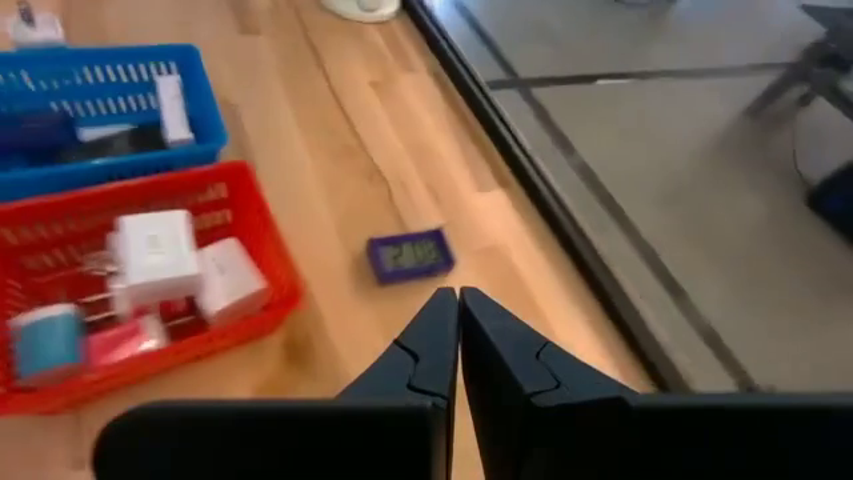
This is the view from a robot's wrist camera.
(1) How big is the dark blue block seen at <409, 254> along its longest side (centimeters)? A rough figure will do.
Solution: 6
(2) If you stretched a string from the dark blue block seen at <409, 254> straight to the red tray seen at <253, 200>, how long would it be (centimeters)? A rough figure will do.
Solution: 12
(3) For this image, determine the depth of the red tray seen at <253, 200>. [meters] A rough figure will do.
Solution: 0.28
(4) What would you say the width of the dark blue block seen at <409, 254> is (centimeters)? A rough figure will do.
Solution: 4
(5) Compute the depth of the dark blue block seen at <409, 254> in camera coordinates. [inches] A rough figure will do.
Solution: 13
